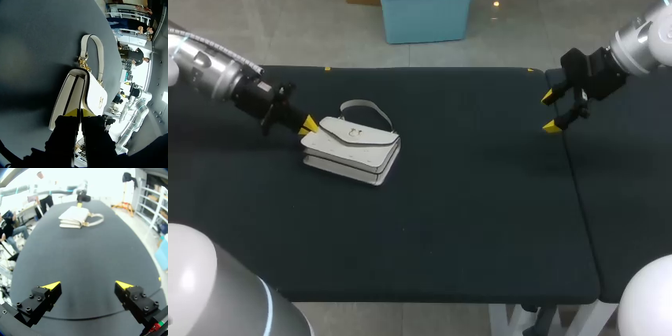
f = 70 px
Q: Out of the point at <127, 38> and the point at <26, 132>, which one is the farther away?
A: the point at <127, 38>
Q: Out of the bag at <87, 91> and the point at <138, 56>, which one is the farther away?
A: the point at <138, 56>
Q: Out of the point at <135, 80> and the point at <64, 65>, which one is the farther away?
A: the point at <135, 80>
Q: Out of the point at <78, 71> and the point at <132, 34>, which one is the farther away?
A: the point at <132, 34>
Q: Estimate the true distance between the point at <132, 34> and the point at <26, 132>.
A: approx. 16 feet
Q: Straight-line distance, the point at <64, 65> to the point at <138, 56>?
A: approx. 11 feet
